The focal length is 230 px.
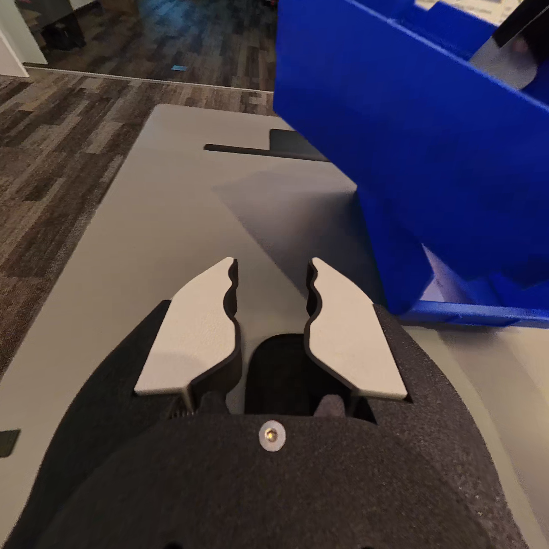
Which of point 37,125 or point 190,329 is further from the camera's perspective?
point 37,125

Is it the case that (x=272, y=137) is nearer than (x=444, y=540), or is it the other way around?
(x=444, y=540)

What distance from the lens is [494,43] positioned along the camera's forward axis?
225 millimetres

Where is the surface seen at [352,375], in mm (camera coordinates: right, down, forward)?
(22, 29, 66)

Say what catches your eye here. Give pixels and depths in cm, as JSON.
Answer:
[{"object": "thin black strip", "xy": [261, 151], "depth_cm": 49.3}, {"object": "grey table", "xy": [148, 222], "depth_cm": 35.2}]

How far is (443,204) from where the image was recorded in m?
0.165

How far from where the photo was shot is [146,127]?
0.492 m

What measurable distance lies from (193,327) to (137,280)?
26.5cm

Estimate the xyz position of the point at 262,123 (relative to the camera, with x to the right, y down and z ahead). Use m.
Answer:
(-0.030, -0.368, 0.560)

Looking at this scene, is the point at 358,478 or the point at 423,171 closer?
the point at 358,478

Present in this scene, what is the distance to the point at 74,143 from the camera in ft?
5.323

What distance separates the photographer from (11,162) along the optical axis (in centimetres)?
145.6

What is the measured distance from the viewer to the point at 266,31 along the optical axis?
3.708 metres

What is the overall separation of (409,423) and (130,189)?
46.4cm

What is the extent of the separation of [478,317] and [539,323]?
0.272ft

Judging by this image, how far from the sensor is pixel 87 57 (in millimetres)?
2468

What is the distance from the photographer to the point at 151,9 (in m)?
3.749

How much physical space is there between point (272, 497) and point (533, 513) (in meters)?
0.354
